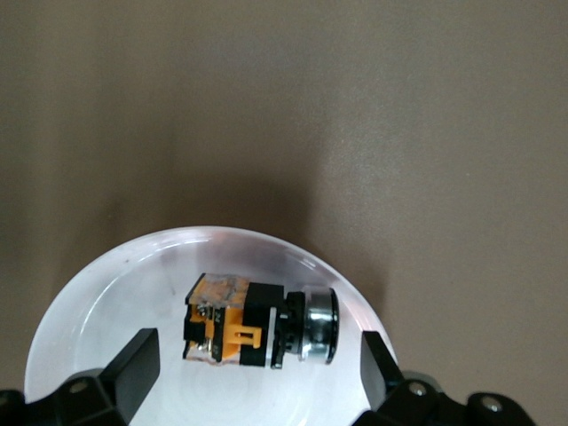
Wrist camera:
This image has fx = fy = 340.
How far into the scene is the orange switch, counting from the camera?
From the viewpoint of this photo, the orange switch is 0.139 meters away.

Calculate the distance from point column 194, row 395 to point column 529, row 349.
The distance separating point column 194, row 395 and point column 529, row 349 is roughly 0.180 meters.

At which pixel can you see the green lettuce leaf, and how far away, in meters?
I can't tell, because I don't see any green lettuce leaf.

Give me the direct distance from point column 325, row 152 to point column 475, row 366.
From point column 325, row 152 to point column 475, row 366 it is 0.141 meters.

